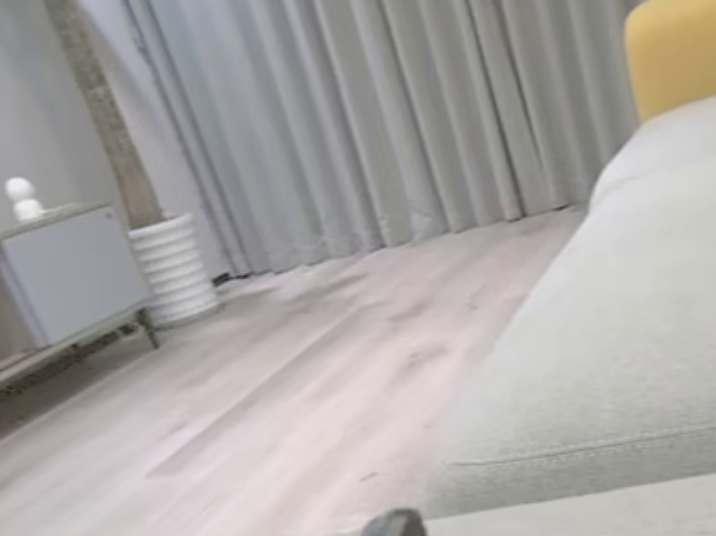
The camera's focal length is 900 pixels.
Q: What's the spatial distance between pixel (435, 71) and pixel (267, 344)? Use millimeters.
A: 1460
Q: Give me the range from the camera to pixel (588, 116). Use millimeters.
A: 3498
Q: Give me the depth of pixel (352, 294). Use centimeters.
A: 309.7
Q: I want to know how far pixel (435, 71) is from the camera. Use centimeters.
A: 368.5
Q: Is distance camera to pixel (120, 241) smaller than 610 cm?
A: Yes
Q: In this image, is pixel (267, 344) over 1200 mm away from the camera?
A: Yes
